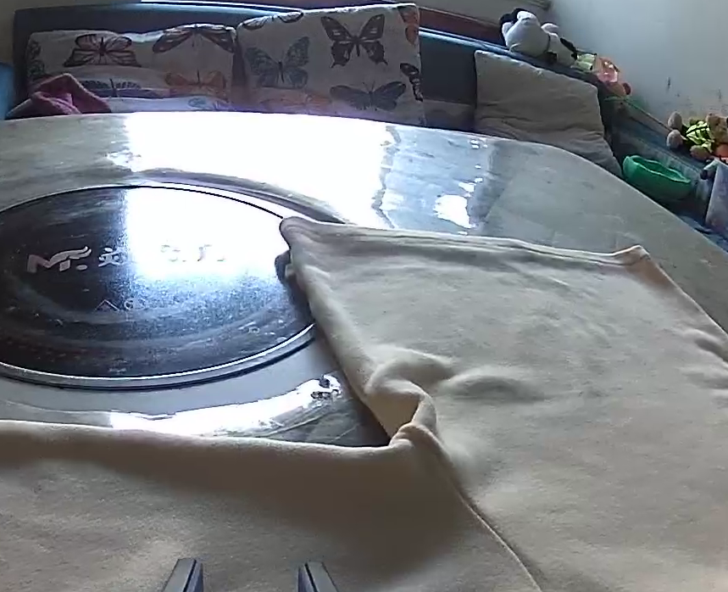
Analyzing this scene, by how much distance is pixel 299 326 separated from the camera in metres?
0.295

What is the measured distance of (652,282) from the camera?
0.429 meters

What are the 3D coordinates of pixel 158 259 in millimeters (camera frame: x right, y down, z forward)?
(-110, -22, 328)

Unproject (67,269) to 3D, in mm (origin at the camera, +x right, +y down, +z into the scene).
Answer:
(-154, -18, 305)

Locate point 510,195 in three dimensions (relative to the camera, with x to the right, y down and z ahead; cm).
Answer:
(13.4, -9.3, 55.6)

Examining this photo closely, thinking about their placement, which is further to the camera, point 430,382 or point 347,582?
point 430,382

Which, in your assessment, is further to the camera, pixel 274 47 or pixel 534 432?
pixel 274 47

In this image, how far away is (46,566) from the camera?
14.5 cm

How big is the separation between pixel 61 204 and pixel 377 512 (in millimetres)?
300

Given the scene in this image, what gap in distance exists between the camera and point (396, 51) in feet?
6.481

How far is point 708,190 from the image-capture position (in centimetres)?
201.5

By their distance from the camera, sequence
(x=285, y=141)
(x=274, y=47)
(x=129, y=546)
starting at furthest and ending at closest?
(x=274, y=47) → (x=285, y=141) → (x=129, y=546)

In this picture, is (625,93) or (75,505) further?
(625,93)

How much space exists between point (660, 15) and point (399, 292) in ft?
8.971

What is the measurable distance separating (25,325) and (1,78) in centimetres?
147.4

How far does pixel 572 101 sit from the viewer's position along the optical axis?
7.465ft

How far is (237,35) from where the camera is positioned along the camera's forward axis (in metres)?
1.774

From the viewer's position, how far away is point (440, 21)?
2.607 metres

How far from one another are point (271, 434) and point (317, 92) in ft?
5.944

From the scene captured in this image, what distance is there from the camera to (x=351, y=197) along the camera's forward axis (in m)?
0.461

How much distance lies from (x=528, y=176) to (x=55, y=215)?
0.456 meters

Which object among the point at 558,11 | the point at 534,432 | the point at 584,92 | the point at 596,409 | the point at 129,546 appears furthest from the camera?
the point at 558,11

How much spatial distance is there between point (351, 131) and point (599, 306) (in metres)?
0.353
